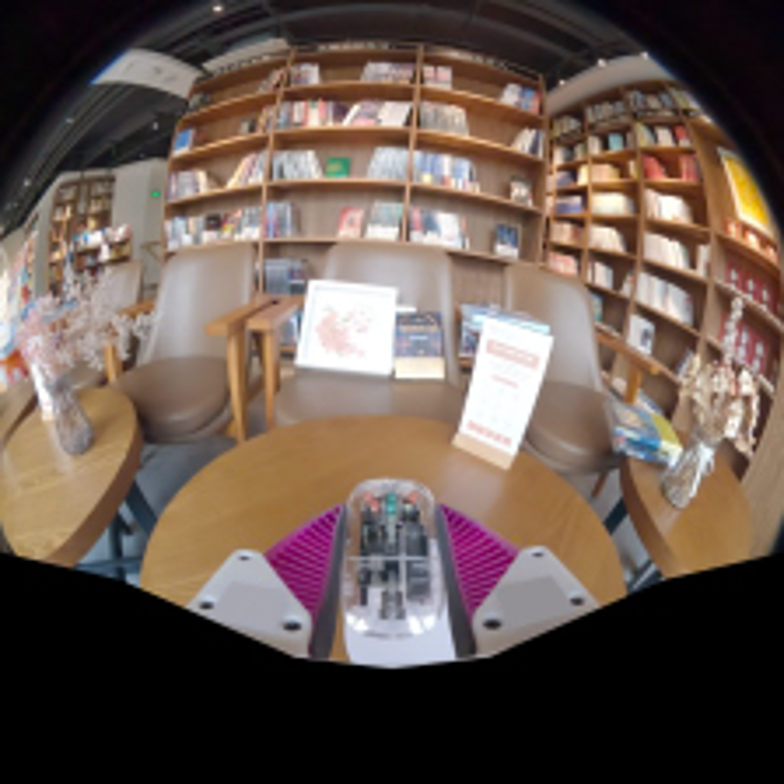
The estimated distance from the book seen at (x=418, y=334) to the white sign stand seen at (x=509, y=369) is 22.4 in.
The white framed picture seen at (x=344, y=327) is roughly 11.5 in across.
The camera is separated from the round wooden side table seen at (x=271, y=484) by 15.1 in.
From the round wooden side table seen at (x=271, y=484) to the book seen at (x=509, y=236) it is 80.7 in.
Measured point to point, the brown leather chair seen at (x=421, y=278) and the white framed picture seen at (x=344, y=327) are 12.6 in apart.
